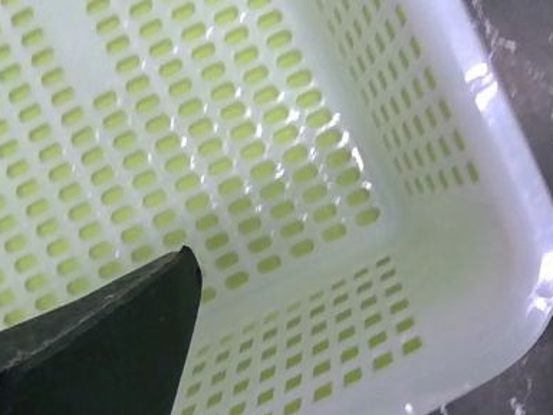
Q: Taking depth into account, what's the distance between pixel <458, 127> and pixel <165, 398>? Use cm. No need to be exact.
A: My estimate is 11 cm.
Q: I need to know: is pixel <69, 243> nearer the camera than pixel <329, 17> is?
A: No
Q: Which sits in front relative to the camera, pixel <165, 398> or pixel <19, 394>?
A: Closer: pixel <19, 394>
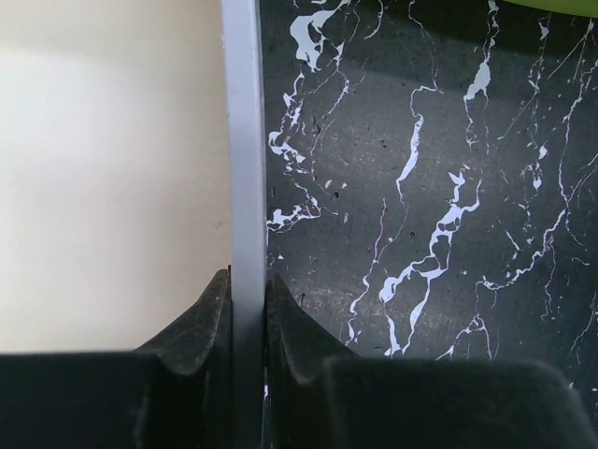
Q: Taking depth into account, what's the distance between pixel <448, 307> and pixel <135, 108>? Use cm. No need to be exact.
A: My estimate is 27 cm.
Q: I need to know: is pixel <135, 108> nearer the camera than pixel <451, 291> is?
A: Yes
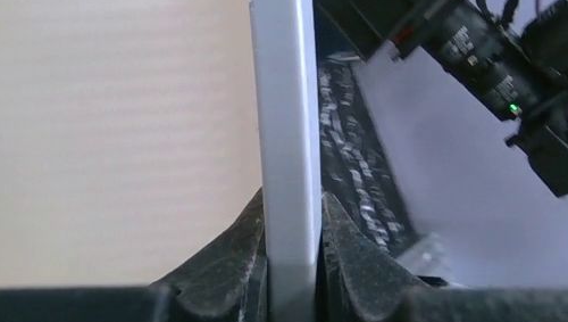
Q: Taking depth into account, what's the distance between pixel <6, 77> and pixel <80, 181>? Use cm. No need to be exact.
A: My estimate is 5 cm.
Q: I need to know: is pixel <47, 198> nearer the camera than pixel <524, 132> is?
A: Yes
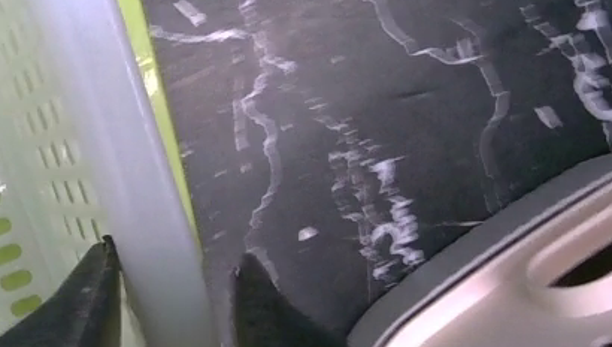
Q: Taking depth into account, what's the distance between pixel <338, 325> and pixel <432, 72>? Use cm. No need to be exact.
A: My estimate is 10 cm.
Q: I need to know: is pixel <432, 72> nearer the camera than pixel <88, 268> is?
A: No
